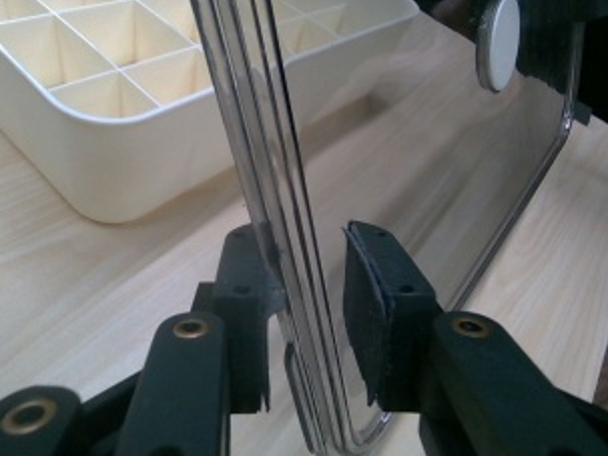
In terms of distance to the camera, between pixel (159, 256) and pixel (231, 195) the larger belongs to pixel (231, 195).
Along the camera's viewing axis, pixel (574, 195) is 39.3 centimeters out.
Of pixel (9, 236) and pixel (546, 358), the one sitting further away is pixel (546, 358).
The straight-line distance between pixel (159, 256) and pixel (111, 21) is 16.9 centimeters.
